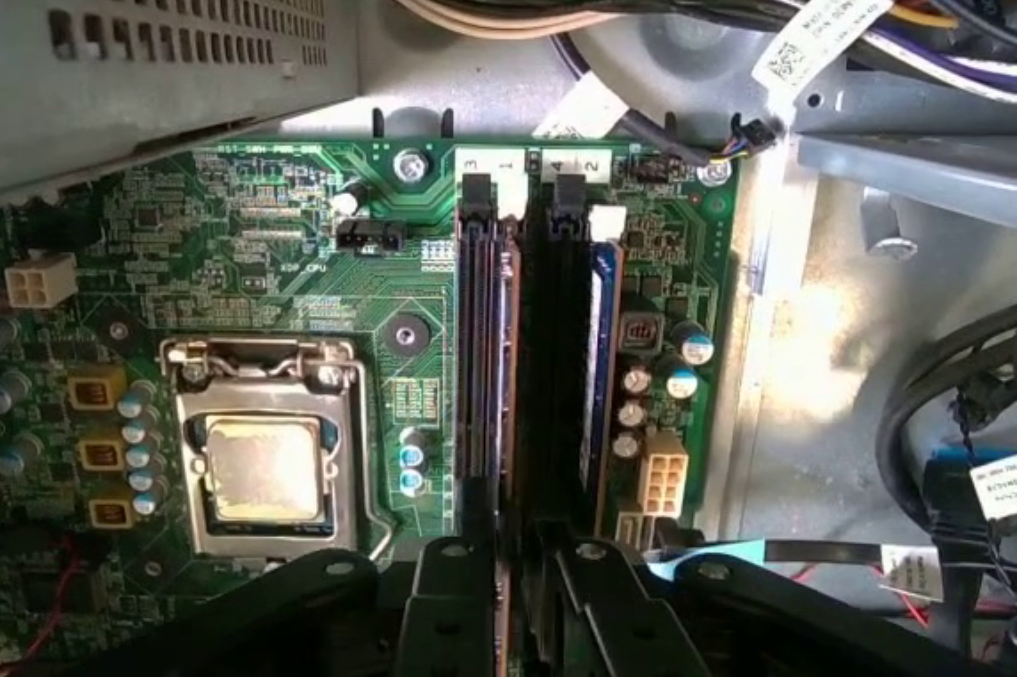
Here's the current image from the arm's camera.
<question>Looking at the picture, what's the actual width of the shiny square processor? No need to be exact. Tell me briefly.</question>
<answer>About 3 cm across.</answer>
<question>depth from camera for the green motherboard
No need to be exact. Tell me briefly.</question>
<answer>About 18 cm from the camera.</answer>
